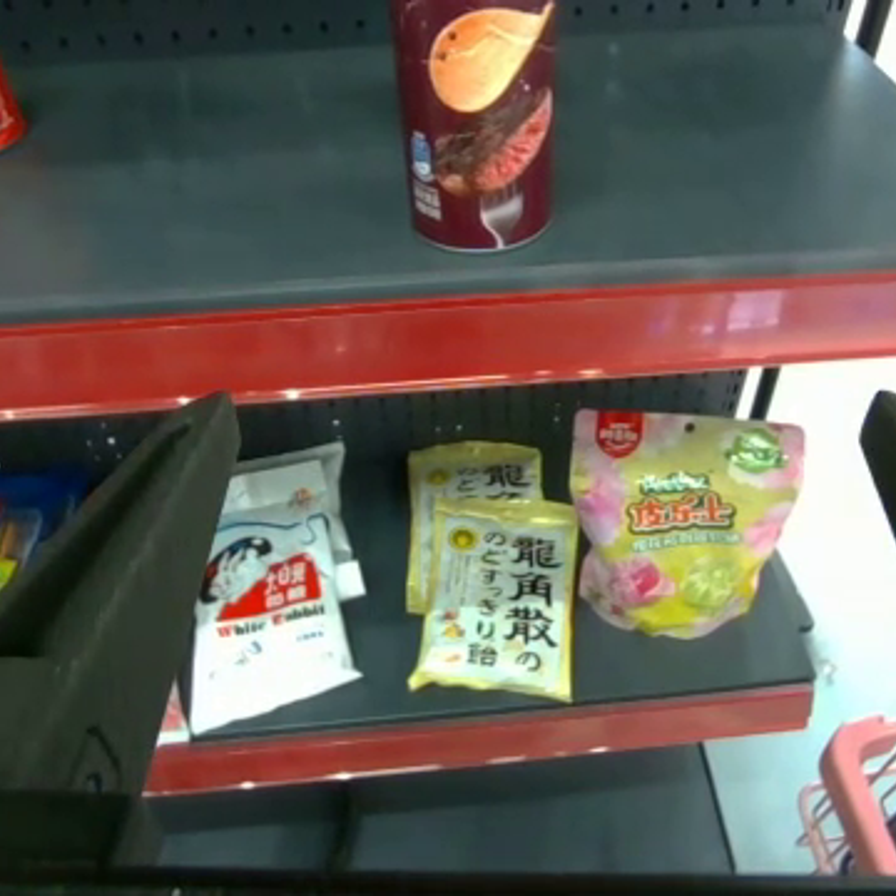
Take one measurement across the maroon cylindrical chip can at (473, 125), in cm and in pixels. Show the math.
Real span ≈ 6.1 cm
Opposite edges: (404, 125), (551, 125)
Span in the image = 551 − 404 = 147 px
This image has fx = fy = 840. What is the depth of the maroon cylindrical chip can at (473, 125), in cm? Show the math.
Depth = focal length × real span ÷ span in the image = 840 × 6.1 ÷ 147 = 34.9 cm
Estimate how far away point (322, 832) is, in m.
0.999
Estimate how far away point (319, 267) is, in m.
0.369
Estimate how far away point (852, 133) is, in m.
0.465
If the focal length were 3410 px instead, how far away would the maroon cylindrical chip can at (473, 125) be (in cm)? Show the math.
Depth = focal length × real span ÷ span in the image = 3410 × 6.1 ÷ 147 = 141.5 cm
